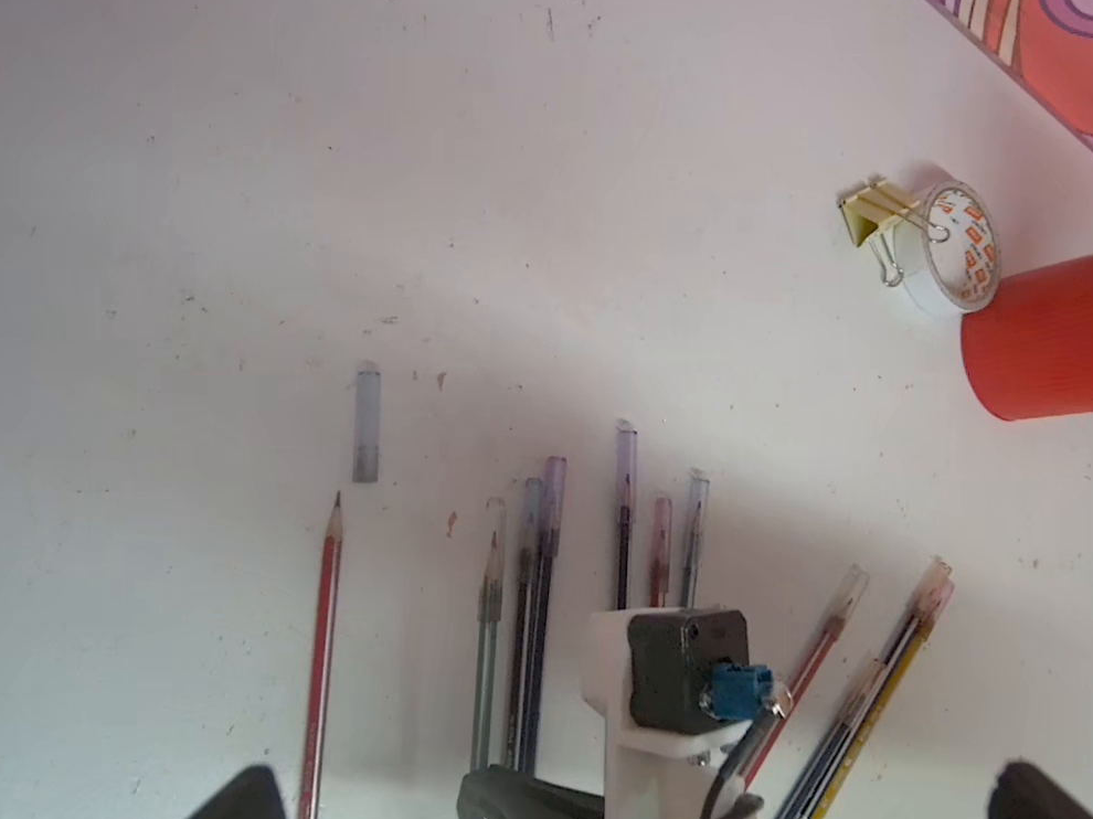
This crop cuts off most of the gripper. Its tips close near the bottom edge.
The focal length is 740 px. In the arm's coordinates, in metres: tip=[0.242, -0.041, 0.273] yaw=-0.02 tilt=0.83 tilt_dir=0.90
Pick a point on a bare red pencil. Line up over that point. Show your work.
Bare red pencil: at (333, 536)
Where the gripper would land: (294, 609)
Offset right in the image ≈ 0.013 m
Offset up in the image ≈ 0.028 m
Image right, in the arm's axes = (cos(yaw), sin(yaw)) = (cos(-0.02), sin(-0.02)) = (1.000, -0.020)
Image up, in the arm's axes = (-sin(yaw), cos(yaw)) = (0.020, 1.000)
Move = offset right × image right + offset up × image up = 0.013 × (1.000, -0.020) + 0.028 × (0.020, 1.000) = (0.014, 0.028) m
New position = tip + move = (0.242, -0.041) + (0.014, 0.028) = (0.256, -0.013) m
Distance to move = √(0.014² + 0.028²) = 0.031 m
Lined up before moving (within 0.02 m)? 0.031 ≥ 0.02, so no
